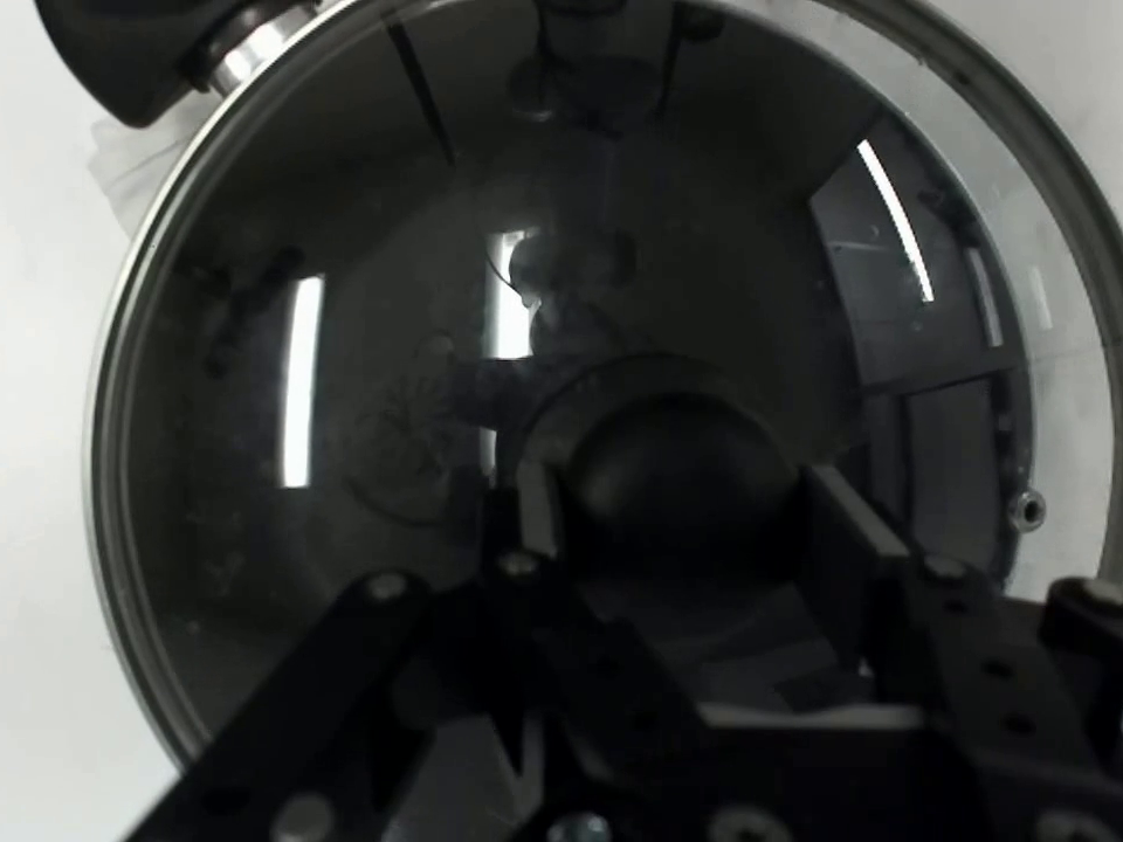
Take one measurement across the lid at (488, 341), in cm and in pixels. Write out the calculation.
Actual span ≈ 24.7 cm
Edges: (94, 411), (1116, 230)
Span in the image = sqrt((1116 - 94)^2 + (411 - 230)^2) = 1038 px
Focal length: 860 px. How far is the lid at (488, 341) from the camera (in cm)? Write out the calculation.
Distance = focal length * actual span / span in the image = 860 * 24.7 / 1038 = 20.5 cm
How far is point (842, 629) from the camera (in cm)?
14.3
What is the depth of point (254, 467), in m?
0.211
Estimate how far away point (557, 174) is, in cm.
20.6
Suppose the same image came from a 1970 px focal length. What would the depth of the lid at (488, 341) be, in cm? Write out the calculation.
Distance = focal length * actual span / span in the image = 1970 * 24.7 / 1038 = 46.9 cm
